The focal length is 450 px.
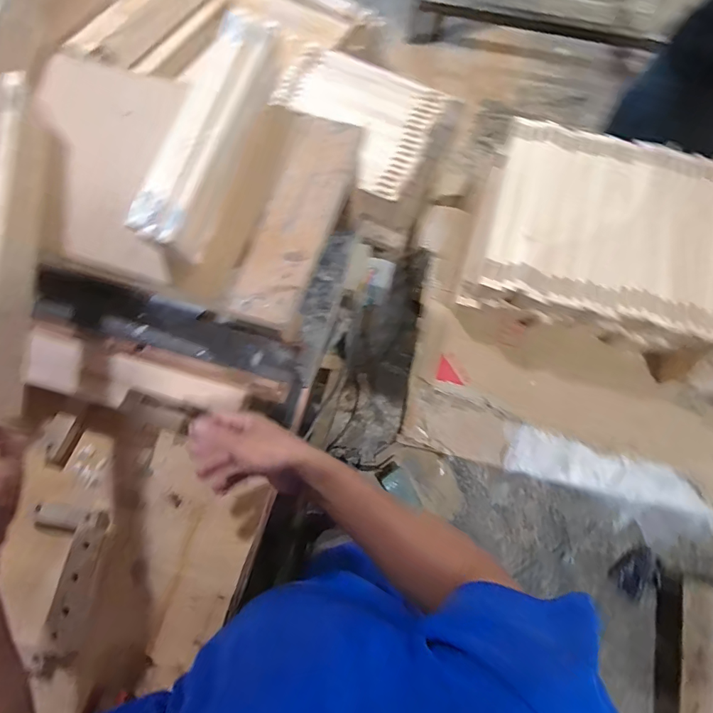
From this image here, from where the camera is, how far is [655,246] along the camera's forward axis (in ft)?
2.553

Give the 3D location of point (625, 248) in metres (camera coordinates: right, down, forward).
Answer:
(0.465, -0.187, 0.775)

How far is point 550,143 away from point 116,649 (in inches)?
41.30

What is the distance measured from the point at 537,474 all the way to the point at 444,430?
18.1 cm

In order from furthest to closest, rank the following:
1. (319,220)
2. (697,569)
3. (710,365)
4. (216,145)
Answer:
(697,569)
(710,365)
(319,220)
(216,145)

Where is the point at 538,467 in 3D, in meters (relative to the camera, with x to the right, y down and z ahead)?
(0.326, 0.199, 0.801)

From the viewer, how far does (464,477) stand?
1.461 metres

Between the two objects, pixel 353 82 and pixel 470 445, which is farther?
pixel 353 82

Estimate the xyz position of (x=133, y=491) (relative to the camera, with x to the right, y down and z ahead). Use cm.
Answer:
(-31.2, 18.8, 62.5)

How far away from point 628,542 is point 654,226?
1067 mm

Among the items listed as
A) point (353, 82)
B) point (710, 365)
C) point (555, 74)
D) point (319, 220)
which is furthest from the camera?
point (555, 74)

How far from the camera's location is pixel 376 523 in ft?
1.510

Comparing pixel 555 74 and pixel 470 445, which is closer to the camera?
pixel 470 445

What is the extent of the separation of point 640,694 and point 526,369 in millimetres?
1138

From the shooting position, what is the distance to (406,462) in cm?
146.9

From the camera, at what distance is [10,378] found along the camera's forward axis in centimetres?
46.4

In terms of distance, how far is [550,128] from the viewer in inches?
34.23

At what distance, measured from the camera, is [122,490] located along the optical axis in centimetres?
62.4

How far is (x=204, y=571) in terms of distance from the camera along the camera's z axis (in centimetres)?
59.5

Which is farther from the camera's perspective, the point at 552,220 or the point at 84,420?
the point at 552,220

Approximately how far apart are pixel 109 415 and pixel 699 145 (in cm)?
138.8

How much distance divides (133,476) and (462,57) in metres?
2.426

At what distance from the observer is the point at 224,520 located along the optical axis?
0.614m
